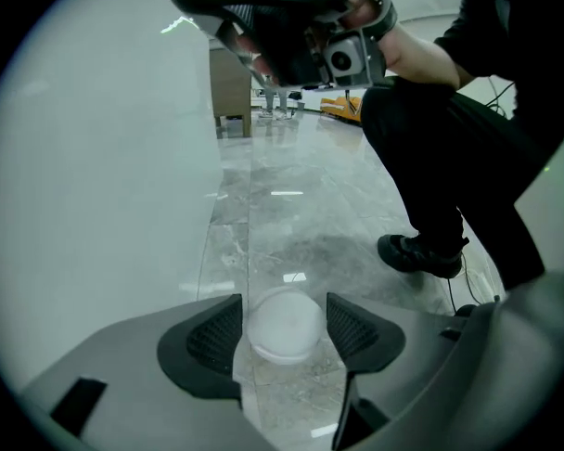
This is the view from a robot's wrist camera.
How far does point 335,155 lie from the point of view of this shot? (Unit: millimeters) Number only.
945
Give the 3D distance separating point 209,292 and point 213,205. (Unit: millimeters) Number only.
319
Determine whether point 356,148 is positioned farther from the camera than point 209,292. (yes/no)
Yes
what depth is point 159,162 at
(Unit: millimeters) Number only.
191
In this image, is point 213,205 over 370 mm away from the camera? (yes/no)
Yes
Is the camera closer to point 244,164 than to point 351,148? (yes/no)
Yes
